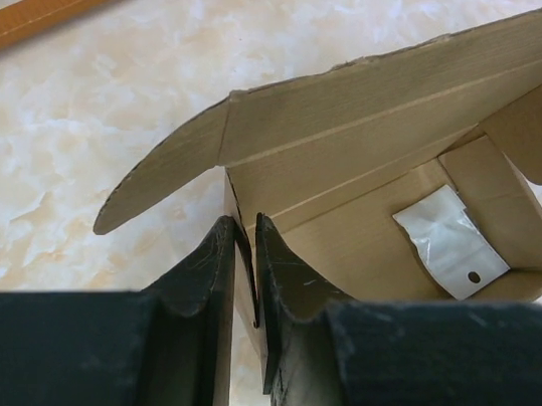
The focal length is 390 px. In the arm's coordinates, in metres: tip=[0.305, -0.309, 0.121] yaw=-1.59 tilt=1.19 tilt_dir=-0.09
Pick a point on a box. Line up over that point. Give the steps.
Box: pixel (331, 152)
Spot straight below the gripper: (217, 255)
Error right in the image ≈ 0.035 m
Error up in the image ≈ 0.032 m
Image right, in the arm's axes = (cos(yaw), sin(yaw)) = (cos(-1.59), sin(-1.59)) = (-0.019, -1.000)
Image up, in the arm's axes = (-sin(yaw), cos(yaw)) = (1.000, -0.019)
Move = error right × image right + error up × image up = 0.035 × (-0.019, -1.000) + 0.032 × (1.000, -0.019) = (0.031, -0.036) m
Target = tip + move = (0.305, -0.309) + (0.031, -0.036) = (0.336, -0.345) m
Length of the move = √(0.031² + (-0.036)²) = 0.048 m
Lined up before moving (within 0.02 m)? 0.048 ≥ 0.02, so no
